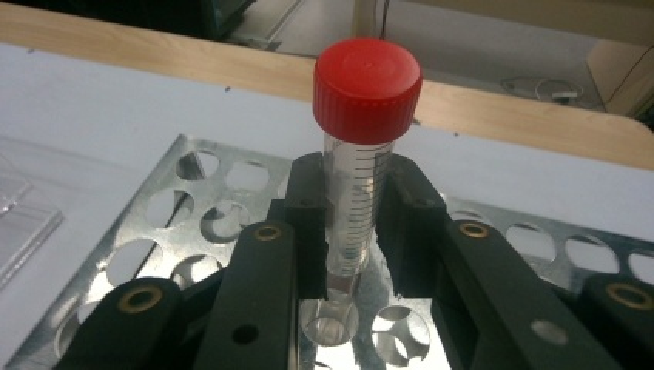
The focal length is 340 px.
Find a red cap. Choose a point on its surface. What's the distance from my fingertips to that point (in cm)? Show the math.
Where the fingertips would meet: pixel (353, 204), depth ~ 11.2 cm
Red cap: pixel (366, 73), depth ~ 5.6 cm
Ahead = object depth - fingertip depth = 5.6 - 11.2 = -5.6 cm
Right of the fingertips ~ -0.2 cm
Down from the fingertips ~ -2.5 cm
Straight-line distance = sqrt(ahead**2 + right**2 + down**2) = sqrt((-5.6)**2 + (-0.2)**2 + (-2.5)**2) = 6.1 cm
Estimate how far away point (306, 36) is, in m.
1.77
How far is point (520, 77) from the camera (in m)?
1.63
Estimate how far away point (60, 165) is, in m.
0.23
